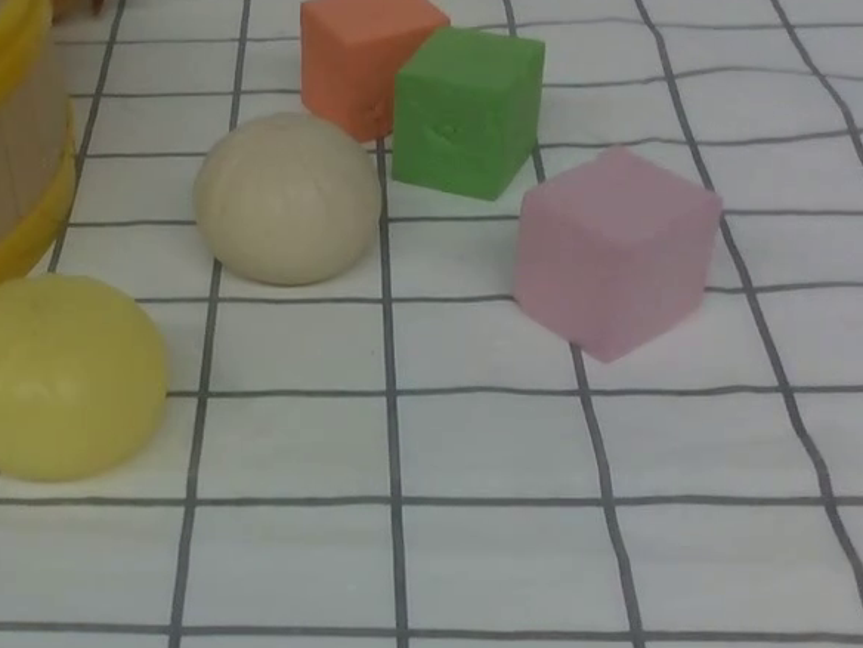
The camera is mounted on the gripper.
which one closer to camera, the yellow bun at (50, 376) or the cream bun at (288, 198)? I'd say the yellow bun.
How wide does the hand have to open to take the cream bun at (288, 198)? 5.1 cm wide.
